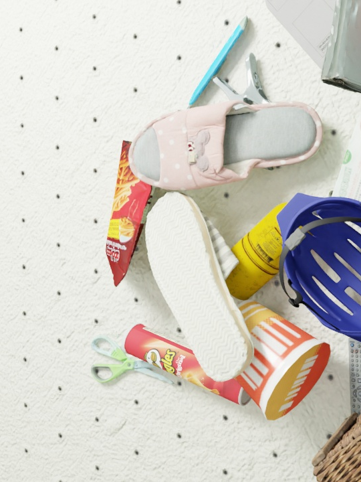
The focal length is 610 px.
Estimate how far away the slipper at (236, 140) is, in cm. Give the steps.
Edge pixels: (128, 161), (321, 121)
Physical size across the view ≈ 26.4 cm
Size in pixels = √((321 − 128)² + (161 − 121)²) = 197 px
Distance = focal length × physical size ÷ size in pixels = 610 × 26.4 ÷ 197 = 81.7 cm
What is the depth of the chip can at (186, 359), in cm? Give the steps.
Edge pixels: (126, 335), (250, 397)
Physical size across the view ≈ 20.6 cm
Size in pixels = √((250 − 126)² + (397 − 335)²) = 139 px
Distance = focal length × physical size ÷ size in pixels = 610 × 20.6 ÷ 139 = 90.4 cm
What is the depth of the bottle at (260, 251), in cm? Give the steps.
Edge pixels: (287, 202), (234, 297)
Physical size across the view ≈ 14.7 cm
Size in pixels = √((287 − 234)² + (297 − 202)²) = 109 px
Distance = focal length × physical size ÷ size in pixels = 610 × 14.7 ÷ 109 = 82.3 cm
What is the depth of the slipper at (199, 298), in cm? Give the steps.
Edge pixels: (161, 196), (232, 378)
Physical size across the view ≈ 25.9 cm
Size in pixels = √((232 − 161)² + (378 − 196)²) = 195 px
Distance = focal length × physical size ÷ size in pixels = 610 × 25.9 ÷ 195 = 81.0 cm
